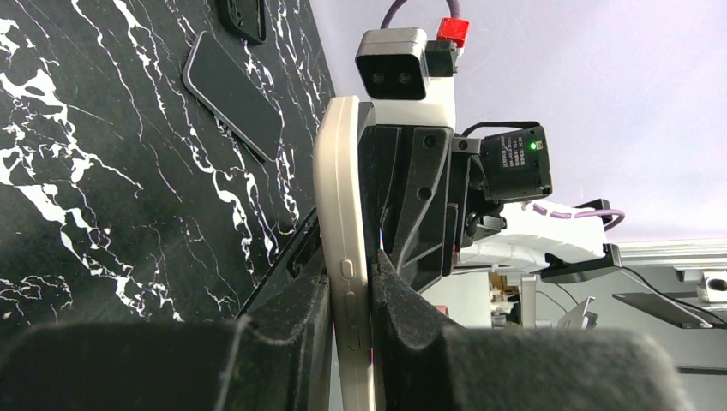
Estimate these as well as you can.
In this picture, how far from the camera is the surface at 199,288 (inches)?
12.9
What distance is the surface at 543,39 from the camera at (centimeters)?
59.0
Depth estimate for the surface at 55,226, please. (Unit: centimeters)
22.3
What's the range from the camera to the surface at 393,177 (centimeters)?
23.1
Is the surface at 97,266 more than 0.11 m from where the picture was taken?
yes
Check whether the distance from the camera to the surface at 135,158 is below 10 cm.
no
